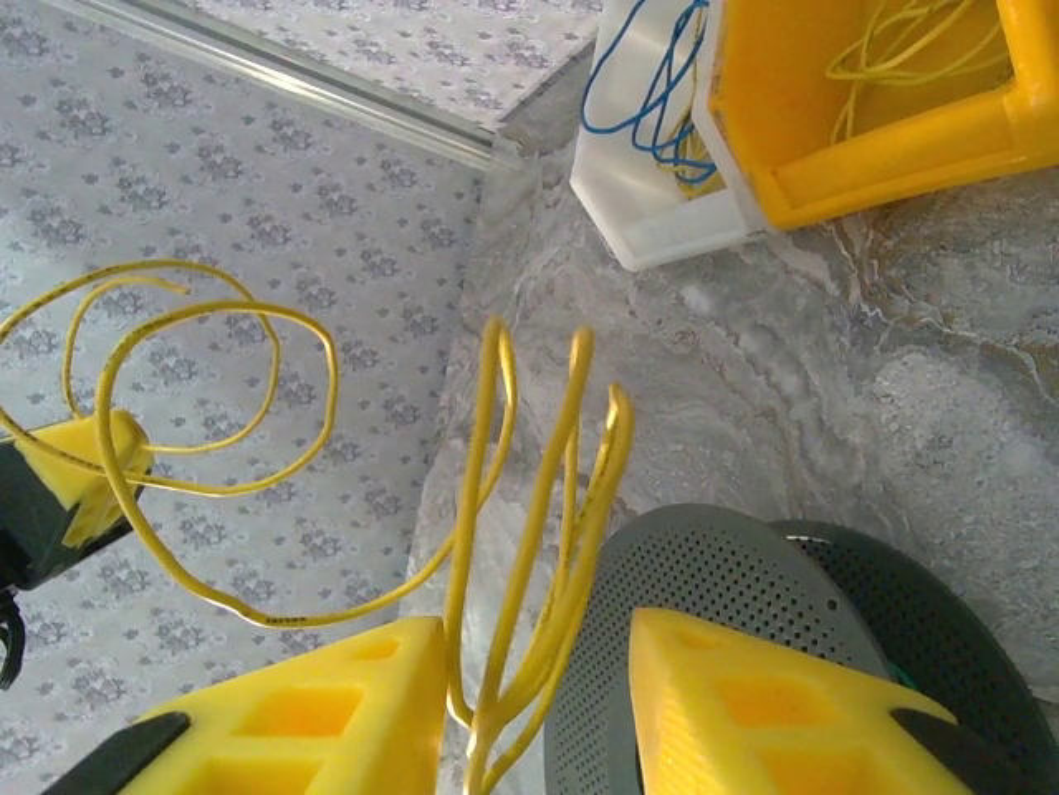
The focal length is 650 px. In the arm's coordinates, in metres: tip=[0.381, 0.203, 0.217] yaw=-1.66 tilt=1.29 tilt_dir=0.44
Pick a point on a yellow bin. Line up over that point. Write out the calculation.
Yellow bin: pixel (983, 123)
Going straight down, the gripper lands: right of the picture
Error right in the picture ≈ 0.040 m (as if seen from straight overhead; perspective puts the point's pixel left of the landing spot)
Error up in the picture ≈ 0.165 m
Picture right, in the arm's axes = (cos(yaw), sin(yaw)) = (cos(-1.66), sin(-1.66)) = (-0.089, -0.996)
Picture up, in the arm's axes = (-sin(yaw), cos(yaw)) = (0.996, -0.089)
Move = error right × picture right + error up × picture up = 0.040 × (-0.089, -0.996) + 0.165 × (0.996, -0.089) = (0.161, -0.055) m
New position = tip + move = (0.381, 0.203) + (0.161, -0.055) = (0.542, 0.148) m
Distance to move = √(0.161² + (-0.055)²) = 0.170 m
Lined up already (within 0.02 m)? 0.170 ≥ 0.02, so no
